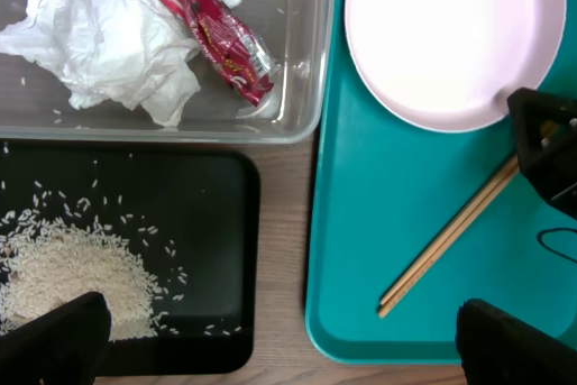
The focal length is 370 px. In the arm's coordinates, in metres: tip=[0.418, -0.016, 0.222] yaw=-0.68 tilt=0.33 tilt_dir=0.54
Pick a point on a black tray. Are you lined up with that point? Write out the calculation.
Black tray: at (207, 207)
Going straight down, the gripper lands at: (253, 186)
Error right in the picture ≈ -0.040 m
Error up in the picture ≈ -0.018 m
Picture right, in the arm's axes = (cos(yaw), sin(yaw)) = (cos(-0.68), sin(-0.68)) = (0.778, -0.629)
Picture up, in the arm's axes = (-sin(yaw), cos(yaw)) = (0.629, 0.778)
Move = error right × picture right + error up × picture up = -0.040 × (0.778, -0.629) + (-0.018) × (0.629, 0.778) = (-0.042, 0.011) m
New position = tip + move = (0.418, -0.016) + (-0.042, 0.011) = (0.376, -0.005) m
Length of the move = √((-0.042)² + 0.011²) = 0.043 m
Lined up (within 0.02 m)? 0.043 ≥ 0.02, so no
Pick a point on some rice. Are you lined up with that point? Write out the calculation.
Rice: at (61, 274)
Going straight down, the gripper lands at: (253, 186)
Error right in the picture ≈ -0.165 m
Error up in the picture ≈ -0.076 m
Picture right, in the arm's axes = (cos(yaw), sin(yaw)) = (cos(-0.68), sin(-0.68)) = (0.778, -0.629)
Picture up, in the arm's axes = (-sin(yaw), cos(yaw)) = (0.629, 0.778)
Move = error right × picture right + error up × picture up = -0.165 × (0.778, -0.629) + (-0.076) × (0.629, 0.778) = (-0.176, 0.045) m
New position = tip + move = (0.418, -0.016) + (-0.176, 0.045) = (0.242, 0.029) m
Length of the move = √((-0.176)² + 0.045²) = 0.182 m
Lined up (within 0.02 m)? 0.182 ≥ 0.02, so no
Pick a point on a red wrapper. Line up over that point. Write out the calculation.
Red wrapper: at (218, 37)
Going straight down, the gripper lands at: (253, 186)
Error right in the picture ≈ -0.026 m
Error up in the picture ≈ 0.113 m
Picture right, in the arm's axes = (cos(yaw), sin(yaw)) = (cos(-0.68), sin(-0.68)) = (0.778, -0.629)
Picture up, in the arm's axes = (-sin(yaw), cos(yaw)) = (0.629, 0.778)
Move = error right × picture right + error up × picture up = -0.026 × (0.778, -0.629) + 0.113 × (0.629, 0.778) = (0.051, 0.104) m
New position = tip + move = (0.418, -0.016) + (0.051, 0.104) = (0.469, 0.088) m
Length of the move = √(0.051² + 0.104²) = 0.116 m
Already lined up (within 0.02 m)? 0.116 ≥ 0.02, so no
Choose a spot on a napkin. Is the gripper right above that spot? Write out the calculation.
Napkin: at (106, 48)
Going straight down, the gripper lands at: (253, 186)
Error right in the picture ≈ -0.099 m
Error up in the picture ≈ 0.100 m
Picture right, in the arm's axes = (cos(yaw), sin(yaw)) = (cos(-0.68), sin(-0.68)) = (0.778, -0.629)
Picture up, in the arm's axes = (-sin(yaw), cos(yaw)) = (0.629, 0.778)
Move = error right × picture right + error up × picture up = -0.099 × (0.778, -0.629) + 0.100 × (0.629, 0.778) = (-0.014, 0.140) m
New position = tip + move = (0.418, -0.016) + (-0.014, 0.140) = (0.404, 0.124) m
Length of the move = √((-0.014)² + 0.140²) = 0.141 m
Lined up (within 0.02 m)? 0.141 ≥ 0.02, so no
